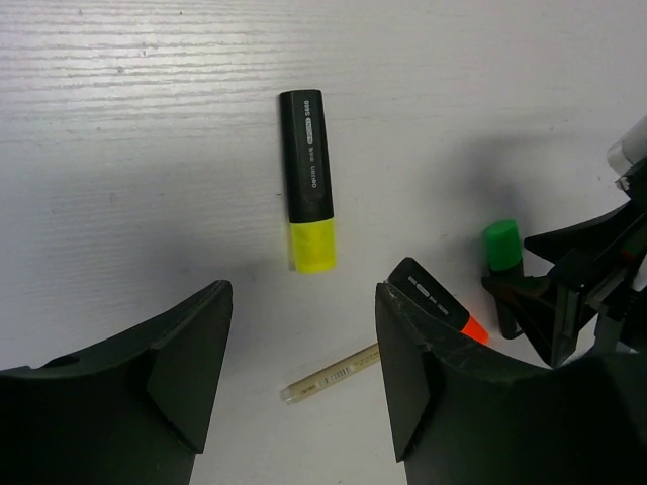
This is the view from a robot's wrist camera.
Q1. how far away is the spot at pixel (457, 221) from the camera in this shot
I need it in mm. No need to be exact. Spell it out.
A1. Two hundred ninety millimetres.

Q2. For this photo, is the spot at pixel (136, 206) or the spot at pixel (520, 34) closer to the camera?
A2. The spot at pixel (136, 206).

Q3. The spot at pixel (292, 386): more than 500 millimetres from the lens or not?
A3. Nope.

Q4. Hey, which is nearer the camera, the spot at pixel (560, 41) or the spot at pixel (614, 157)?
A4. The spot at pixel (614, 157).

Q5. Tell me the distance from the viewpoint to the spot at pixel (265, 251). I need it in mm. No need to be exact. Spell it out.
A5. Two hundred forty-four millimetres.

